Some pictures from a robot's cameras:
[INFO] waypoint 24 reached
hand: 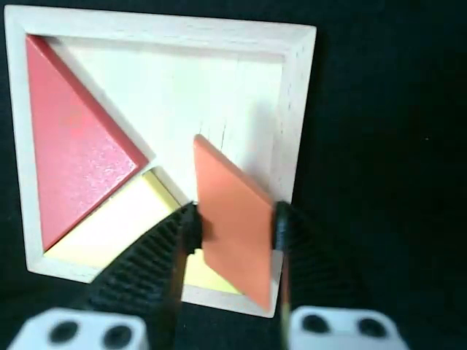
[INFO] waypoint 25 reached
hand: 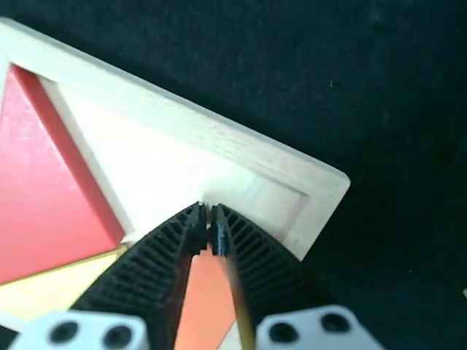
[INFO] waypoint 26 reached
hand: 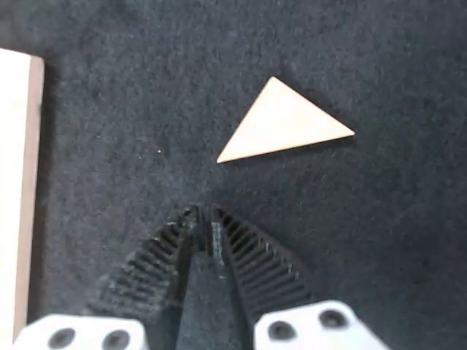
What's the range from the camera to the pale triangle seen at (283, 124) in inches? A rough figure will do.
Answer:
approx. 5 in
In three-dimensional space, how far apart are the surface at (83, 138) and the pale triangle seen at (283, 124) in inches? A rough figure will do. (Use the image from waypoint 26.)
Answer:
approx. 3 in
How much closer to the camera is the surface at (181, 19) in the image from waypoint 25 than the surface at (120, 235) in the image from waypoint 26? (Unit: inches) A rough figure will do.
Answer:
1 in
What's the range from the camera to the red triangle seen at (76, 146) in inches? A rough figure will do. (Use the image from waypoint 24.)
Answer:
approx. 6 in
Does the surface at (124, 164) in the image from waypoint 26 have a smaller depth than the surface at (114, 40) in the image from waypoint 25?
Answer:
no
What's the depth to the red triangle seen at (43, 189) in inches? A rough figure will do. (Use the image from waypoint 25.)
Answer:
approx. 5 in
